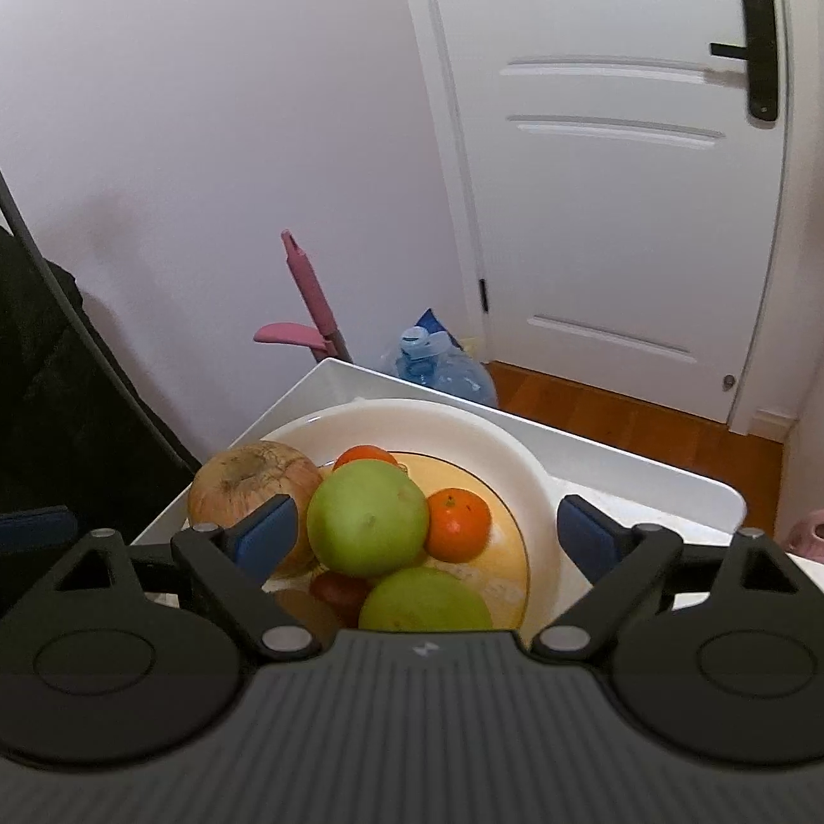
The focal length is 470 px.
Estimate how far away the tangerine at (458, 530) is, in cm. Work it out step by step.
Real span ≈ 3.7 cm
Opposite edges: (457, 563), (460, 488)
Apparent span = √((460 − 457)² + (563 − 488)²) = 75 px
Distance = focal length × real span / apparent span = 470 × 3.7 / 75 = 23.2 cm
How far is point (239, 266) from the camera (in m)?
0.753
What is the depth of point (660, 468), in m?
0.208
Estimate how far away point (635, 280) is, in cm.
105.0
